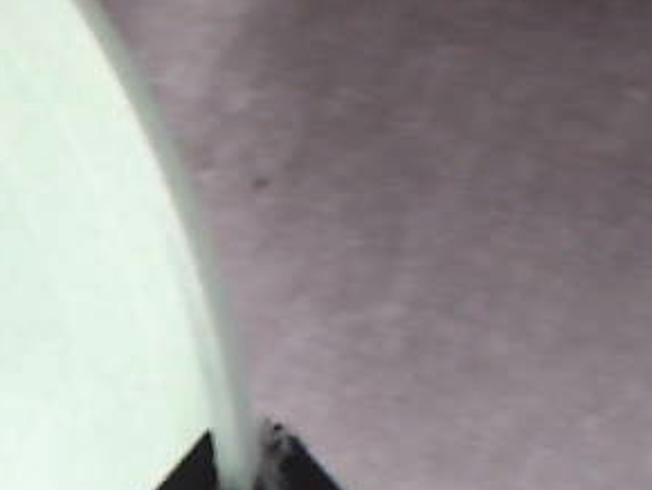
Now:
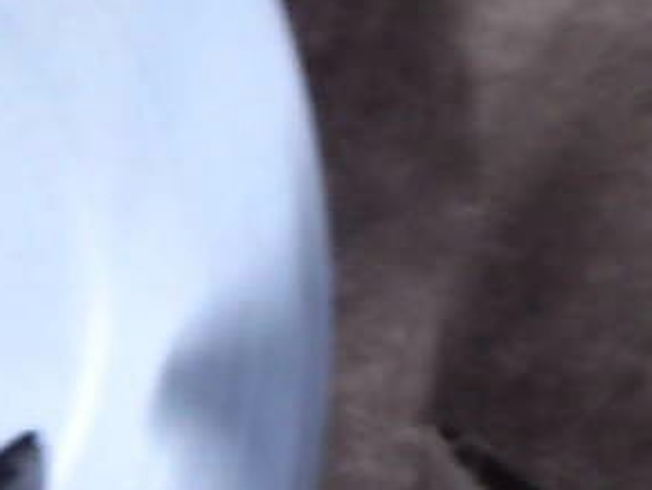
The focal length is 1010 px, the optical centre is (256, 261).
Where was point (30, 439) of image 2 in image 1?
on the gripper
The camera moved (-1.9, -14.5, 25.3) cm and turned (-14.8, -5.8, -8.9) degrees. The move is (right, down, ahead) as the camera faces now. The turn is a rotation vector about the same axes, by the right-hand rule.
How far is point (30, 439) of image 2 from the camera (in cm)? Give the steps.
Match in image 1: it moves with the camera, so can't triangulate
Estimated depth ≈ 12.6 cm
